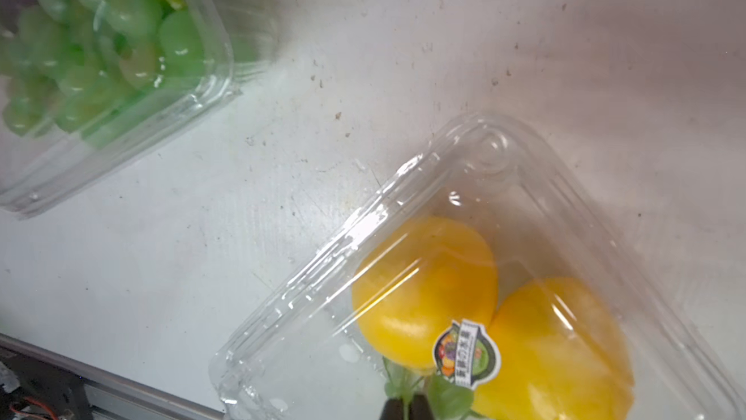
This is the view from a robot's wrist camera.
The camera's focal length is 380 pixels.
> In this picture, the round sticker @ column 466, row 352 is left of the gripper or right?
right
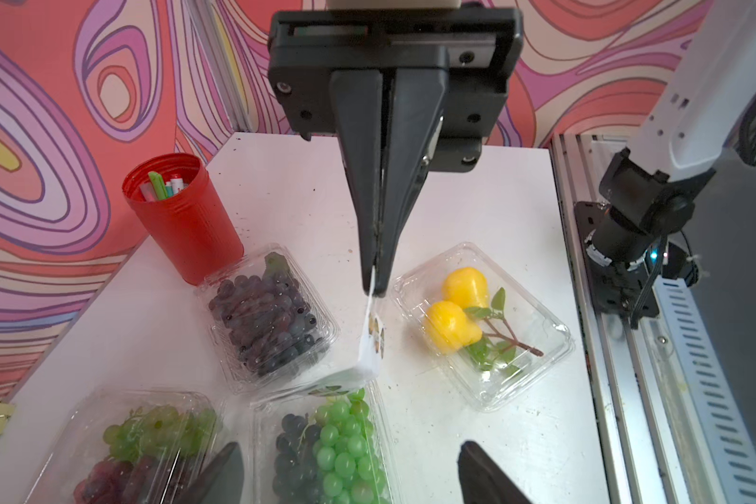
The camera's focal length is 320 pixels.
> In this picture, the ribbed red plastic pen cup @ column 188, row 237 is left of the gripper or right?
left
